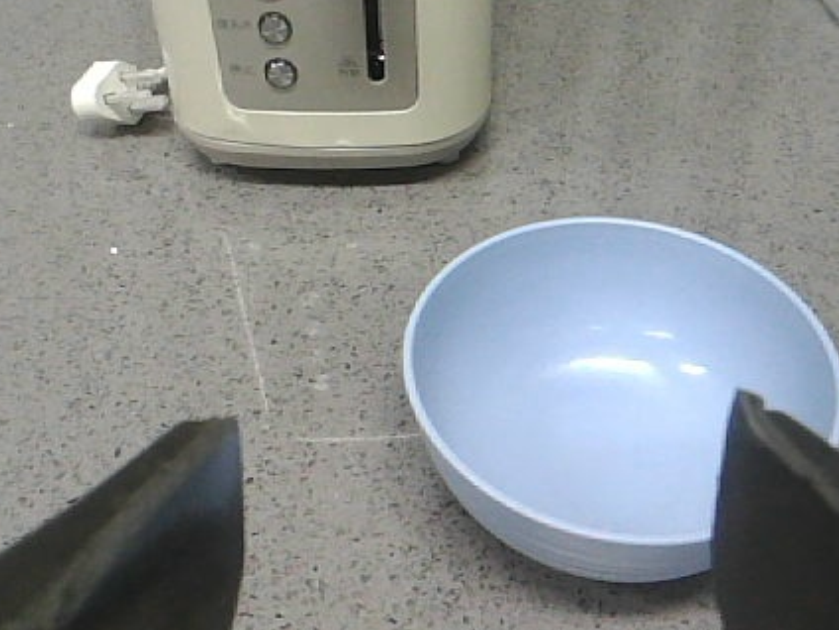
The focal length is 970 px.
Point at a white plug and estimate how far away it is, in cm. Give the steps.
Pixel: (111, 92)
Opposite edges: (120, 62), (120, 121)
Size in the image = 121 - 62 = 59 px
Real size: about 2.9 cm
Distance from the camera = focal length * real size / size in the image = 970 * 2.9 / 59 = 47.7 cm
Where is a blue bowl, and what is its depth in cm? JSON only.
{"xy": [582, 353], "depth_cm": 35.8}
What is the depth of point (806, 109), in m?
0.51
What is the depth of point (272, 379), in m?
0.36
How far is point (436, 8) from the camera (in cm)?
40.0
